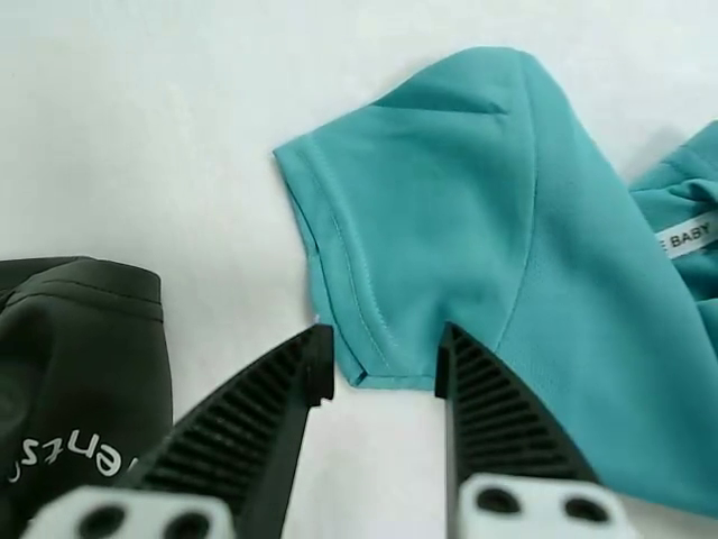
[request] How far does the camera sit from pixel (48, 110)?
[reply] About 9.1 inches
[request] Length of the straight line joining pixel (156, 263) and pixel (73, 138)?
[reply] About 2.7 inches
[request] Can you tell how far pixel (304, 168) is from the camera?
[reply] About 8.2 inches
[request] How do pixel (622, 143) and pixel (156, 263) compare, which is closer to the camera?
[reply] Pixel (622, 143)
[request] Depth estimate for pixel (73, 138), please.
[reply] About 9.0 inches
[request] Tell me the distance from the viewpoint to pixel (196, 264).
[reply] About 8.6 inches
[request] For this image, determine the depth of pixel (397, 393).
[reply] About 8.0 inches
